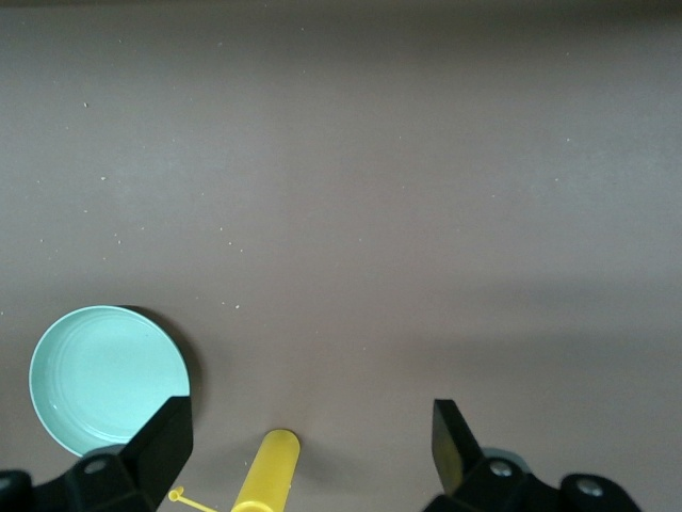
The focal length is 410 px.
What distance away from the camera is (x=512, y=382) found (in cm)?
49.3

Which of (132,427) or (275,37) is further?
(132,427)

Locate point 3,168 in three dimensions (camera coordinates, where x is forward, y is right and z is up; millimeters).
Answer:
(500, -416, 110)

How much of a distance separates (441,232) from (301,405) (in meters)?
0.27

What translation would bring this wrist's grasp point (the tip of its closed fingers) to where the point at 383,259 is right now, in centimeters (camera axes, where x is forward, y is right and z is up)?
(32.3, 5.7, 5.7)

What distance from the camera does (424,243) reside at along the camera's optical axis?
0.48 meters

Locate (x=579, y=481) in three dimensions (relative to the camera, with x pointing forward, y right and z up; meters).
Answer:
(0.098, 0.056, -0.054)

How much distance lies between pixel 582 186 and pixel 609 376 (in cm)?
22.7

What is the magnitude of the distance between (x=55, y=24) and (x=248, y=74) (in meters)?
0.24

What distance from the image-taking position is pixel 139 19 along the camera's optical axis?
47.5 cm

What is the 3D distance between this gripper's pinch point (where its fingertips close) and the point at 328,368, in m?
0.35

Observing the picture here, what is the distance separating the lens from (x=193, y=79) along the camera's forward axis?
1.570 feet

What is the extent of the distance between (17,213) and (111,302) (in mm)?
159

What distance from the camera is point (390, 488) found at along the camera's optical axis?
1.683 ft

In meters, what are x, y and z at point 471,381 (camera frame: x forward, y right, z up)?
(0.494, 0.154, -0.149)

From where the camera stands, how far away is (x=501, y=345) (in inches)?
19.25

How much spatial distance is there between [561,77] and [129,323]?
1.907 ft

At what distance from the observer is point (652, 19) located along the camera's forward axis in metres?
0.45

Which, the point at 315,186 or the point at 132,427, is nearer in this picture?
the point at 315,186

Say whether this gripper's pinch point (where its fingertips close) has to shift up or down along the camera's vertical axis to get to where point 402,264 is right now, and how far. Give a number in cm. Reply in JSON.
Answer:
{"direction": "up", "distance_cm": 5.2}

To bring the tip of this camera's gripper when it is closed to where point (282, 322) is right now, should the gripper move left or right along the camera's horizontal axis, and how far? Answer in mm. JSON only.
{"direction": "left", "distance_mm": 63}

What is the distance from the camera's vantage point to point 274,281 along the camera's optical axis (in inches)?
19.52

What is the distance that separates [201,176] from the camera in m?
0.49

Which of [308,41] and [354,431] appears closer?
[308,41]

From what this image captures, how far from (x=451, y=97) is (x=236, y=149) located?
25.5 centimetres
